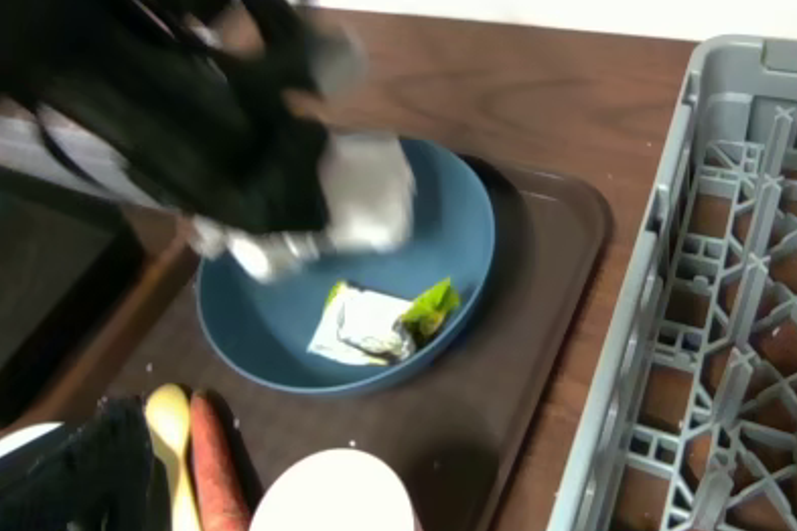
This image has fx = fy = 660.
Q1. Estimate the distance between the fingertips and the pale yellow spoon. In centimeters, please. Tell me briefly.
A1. I'd put it at 39.6 cm.

